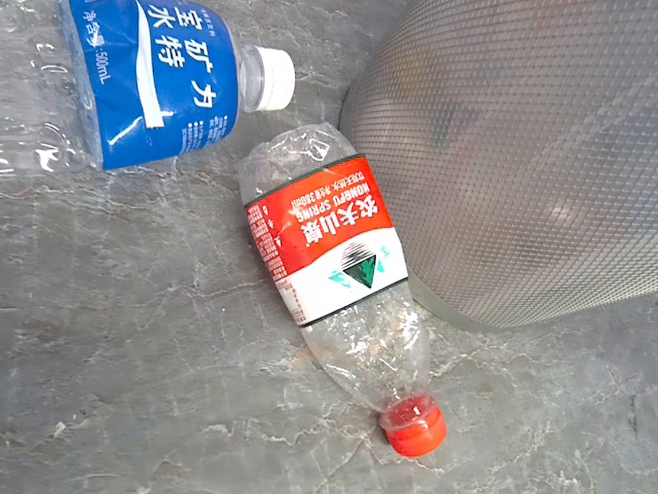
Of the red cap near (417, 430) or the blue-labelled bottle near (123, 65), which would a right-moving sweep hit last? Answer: the red cap
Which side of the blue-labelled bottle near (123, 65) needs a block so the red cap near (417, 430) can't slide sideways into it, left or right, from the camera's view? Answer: right
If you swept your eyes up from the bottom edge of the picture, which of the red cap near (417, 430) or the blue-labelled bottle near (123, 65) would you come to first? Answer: the red cap
